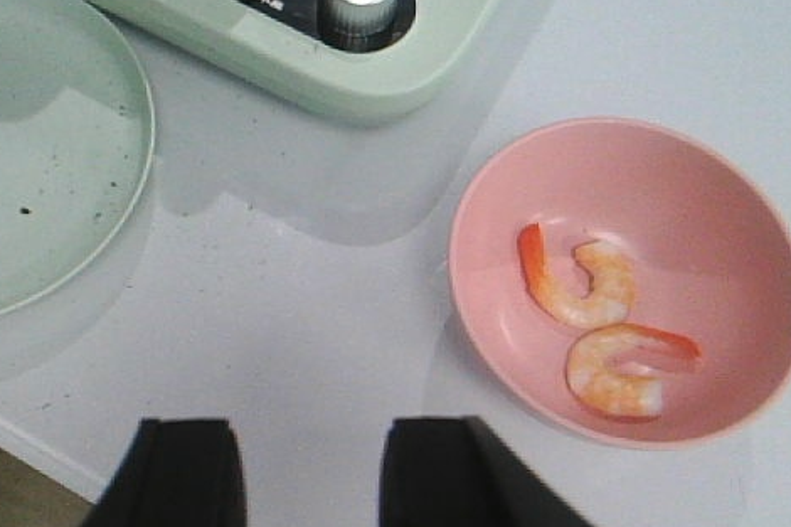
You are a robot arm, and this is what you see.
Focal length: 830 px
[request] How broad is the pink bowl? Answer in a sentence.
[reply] The real width of the pink bowl is roughly 13.2 centimetres.
